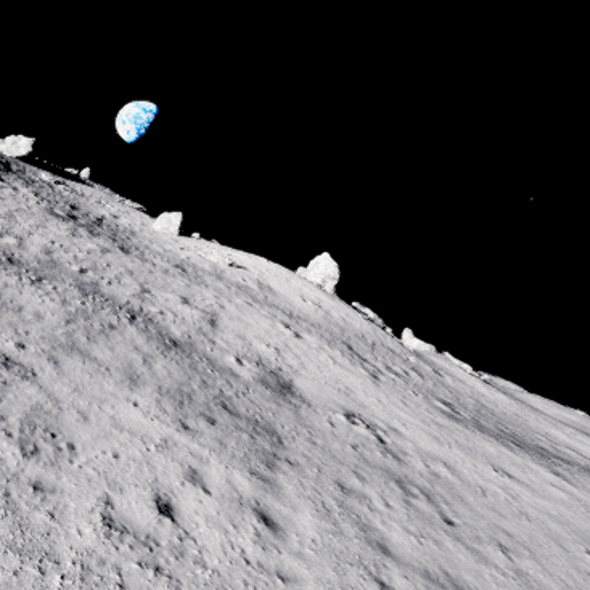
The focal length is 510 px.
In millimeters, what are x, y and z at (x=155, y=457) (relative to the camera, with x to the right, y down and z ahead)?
(-2772, 3267, 10391)

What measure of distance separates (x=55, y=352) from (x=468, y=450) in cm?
1479

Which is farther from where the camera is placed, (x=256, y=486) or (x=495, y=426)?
(x=495, y=426)

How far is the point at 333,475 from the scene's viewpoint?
41.6 ft

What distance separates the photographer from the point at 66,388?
38.8 ft

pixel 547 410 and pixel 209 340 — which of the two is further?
pixel 547 410

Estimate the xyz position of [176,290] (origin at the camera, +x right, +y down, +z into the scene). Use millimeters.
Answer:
(-5898, -193, 26072)

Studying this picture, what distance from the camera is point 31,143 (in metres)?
48.6

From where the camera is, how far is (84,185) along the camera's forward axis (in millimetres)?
52620

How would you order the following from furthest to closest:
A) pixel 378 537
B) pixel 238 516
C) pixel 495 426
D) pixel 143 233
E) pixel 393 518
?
pixel 143 233, pixel 495 426, pixel 393 518, pixel 378 537, pixel 238 516

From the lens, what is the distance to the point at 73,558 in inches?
278

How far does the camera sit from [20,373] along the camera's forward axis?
38.2 feet

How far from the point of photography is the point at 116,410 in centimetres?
1169

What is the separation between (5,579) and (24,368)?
642 cm

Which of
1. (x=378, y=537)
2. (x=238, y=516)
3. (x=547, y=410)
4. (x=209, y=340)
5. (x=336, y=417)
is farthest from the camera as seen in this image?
(x=547, y=410)

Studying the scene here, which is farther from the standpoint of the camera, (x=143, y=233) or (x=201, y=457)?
(x=143, y=233)

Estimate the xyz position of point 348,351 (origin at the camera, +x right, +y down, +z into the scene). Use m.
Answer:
(3.10, 3.27, 29.31)

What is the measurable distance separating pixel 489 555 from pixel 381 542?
10.2 feet

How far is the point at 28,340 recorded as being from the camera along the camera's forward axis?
13.6 metres

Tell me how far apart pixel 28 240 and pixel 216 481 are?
17769 mm

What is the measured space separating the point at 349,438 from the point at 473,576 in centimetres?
569

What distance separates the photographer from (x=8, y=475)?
824cm

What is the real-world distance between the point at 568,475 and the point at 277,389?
14.3 meters
